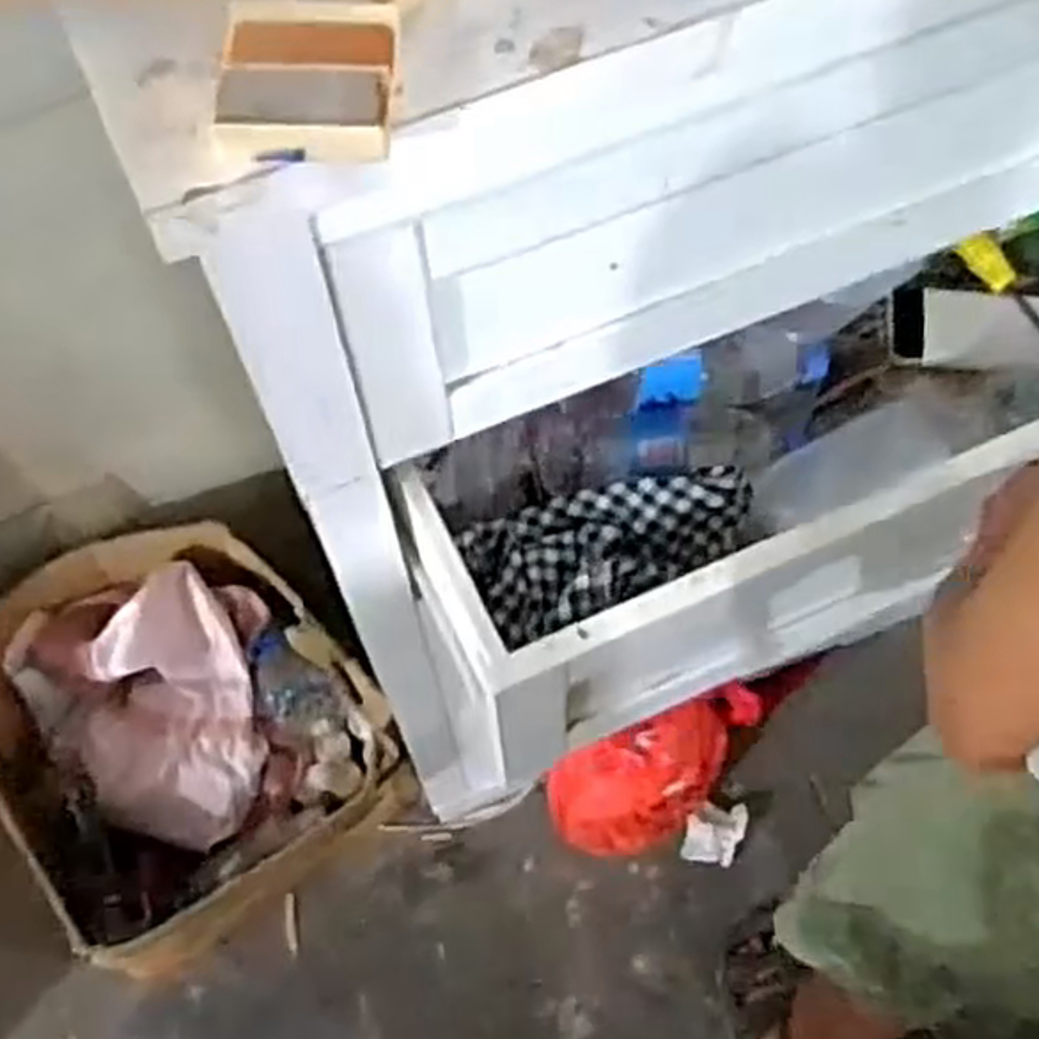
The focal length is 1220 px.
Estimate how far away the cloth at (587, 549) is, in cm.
84.7
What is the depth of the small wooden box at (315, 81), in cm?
49.9
